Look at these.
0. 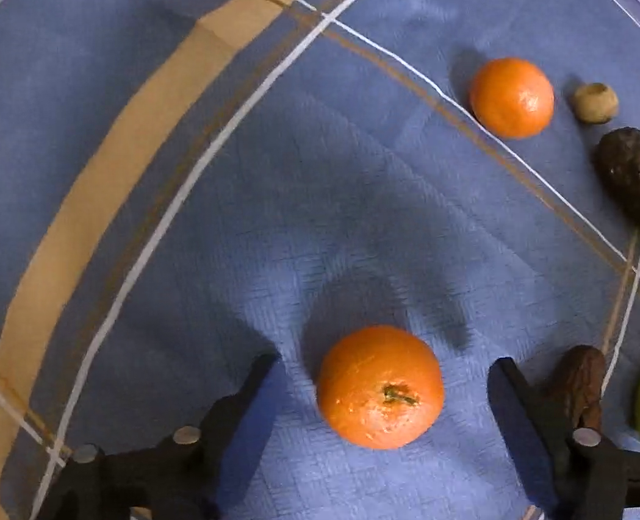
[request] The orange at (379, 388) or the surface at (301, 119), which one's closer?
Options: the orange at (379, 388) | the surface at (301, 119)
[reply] the orange at (379, 388)
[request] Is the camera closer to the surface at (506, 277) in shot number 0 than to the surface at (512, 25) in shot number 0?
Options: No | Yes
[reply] Yes
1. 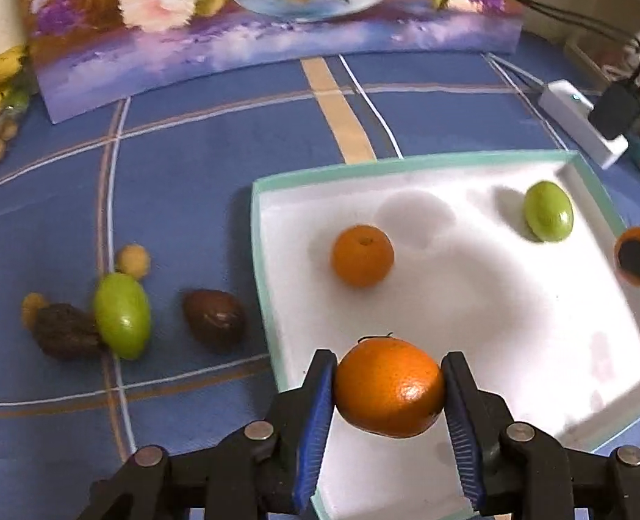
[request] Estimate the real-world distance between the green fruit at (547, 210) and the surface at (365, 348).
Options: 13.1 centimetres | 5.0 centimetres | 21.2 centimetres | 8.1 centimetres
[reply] 21.2 centimetres
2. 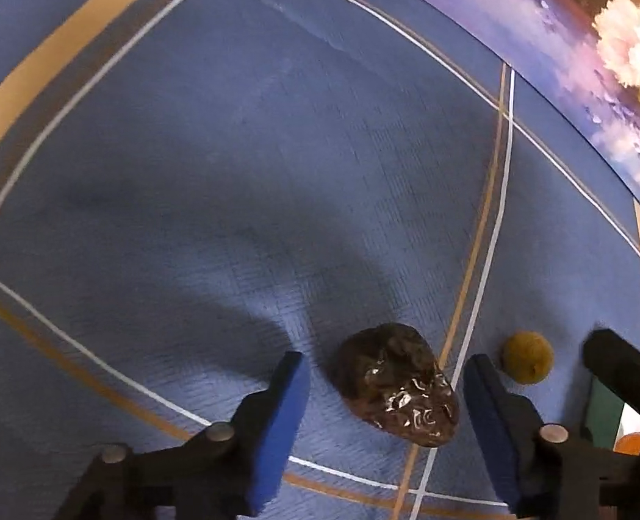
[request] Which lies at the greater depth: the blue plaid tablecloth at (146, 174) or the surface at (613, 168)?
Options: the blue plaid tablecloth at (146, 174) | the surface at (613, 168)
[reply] the surface at (613, 168)
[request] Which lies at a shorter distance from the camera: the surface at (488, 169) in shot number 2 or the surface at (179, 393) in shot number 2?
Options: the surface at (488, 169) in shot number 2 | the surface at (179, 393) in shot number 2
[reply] the surface at (179, 393) in shot number 2
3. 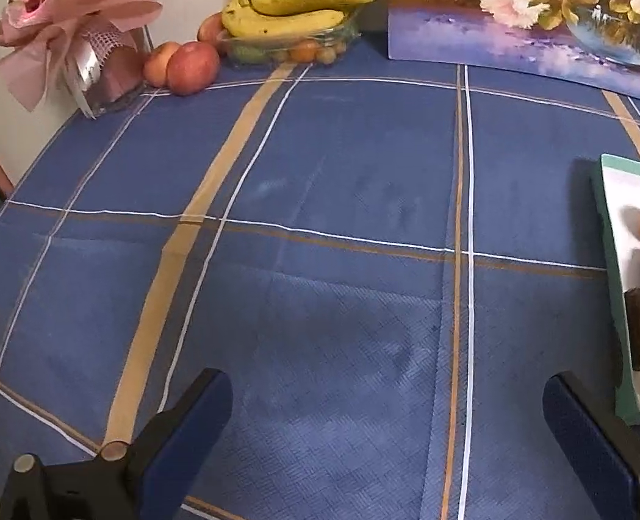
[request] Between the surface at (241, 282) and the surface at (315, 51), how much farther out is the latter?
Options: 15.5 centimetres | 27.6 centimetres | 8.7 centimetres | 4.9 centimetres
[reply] 15.5 centimetres
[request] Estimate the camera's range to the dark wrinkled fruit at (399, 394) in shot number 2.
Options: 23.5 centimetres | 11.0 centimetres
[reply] 11.0 centimetres
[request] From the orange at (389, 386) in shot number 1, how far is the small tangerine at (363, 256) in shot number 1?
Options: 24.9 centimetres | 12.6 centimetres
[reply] 12.6 centimetres
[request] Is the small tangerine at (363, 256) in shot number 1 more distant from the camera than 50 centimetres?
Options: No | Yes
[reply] No
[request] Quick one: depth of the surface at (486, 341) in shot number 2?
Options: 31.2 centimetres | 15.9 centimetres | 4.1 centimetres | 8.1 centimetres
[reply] 15.9 centimetres
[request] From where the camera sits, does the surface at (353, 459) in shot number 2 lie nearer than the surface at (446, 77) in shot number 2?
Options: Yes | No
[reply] Yes
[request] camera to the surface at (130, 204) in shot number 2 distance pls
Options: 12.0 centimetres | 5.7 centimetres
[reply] 12.0 centimetres
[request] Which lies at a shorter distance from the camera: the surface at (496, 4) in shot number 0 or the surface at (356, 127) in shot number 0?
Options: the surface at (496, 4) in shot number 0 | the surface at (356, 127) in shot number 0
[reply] the surface at (356, 127) in shot number 0
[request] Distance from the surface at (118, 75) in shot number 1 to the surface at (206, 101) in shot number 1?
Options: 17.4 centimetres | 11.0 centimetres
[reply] 11.0 centimetres
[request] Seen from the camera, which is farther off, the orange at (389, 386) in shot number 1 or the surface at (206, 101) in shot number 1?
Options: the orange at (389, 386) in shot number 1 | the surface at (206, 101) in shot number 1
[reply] the surface at (206, 101) in shot number 1
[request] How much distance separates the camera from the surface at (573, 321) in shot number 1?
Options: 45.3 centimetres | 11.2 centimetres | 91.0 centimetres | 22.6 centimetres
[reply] 22.6 centimetres
